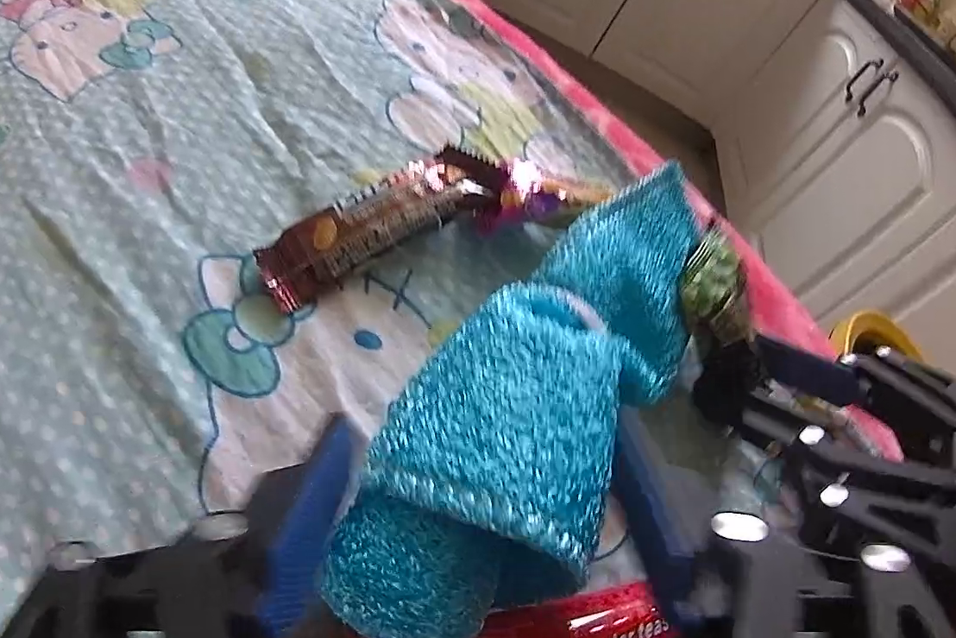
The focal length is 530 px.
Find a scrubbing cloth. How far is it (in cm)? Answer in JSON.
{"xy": [474, 509], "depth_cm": 8.8}
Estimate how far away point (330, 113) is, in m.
0.188
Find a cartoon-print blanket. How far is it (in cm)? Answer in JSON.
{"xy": [53, 108], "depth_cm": 14.2}
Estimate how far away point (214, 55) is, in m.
0.184
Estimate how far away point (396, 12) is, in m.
0.238
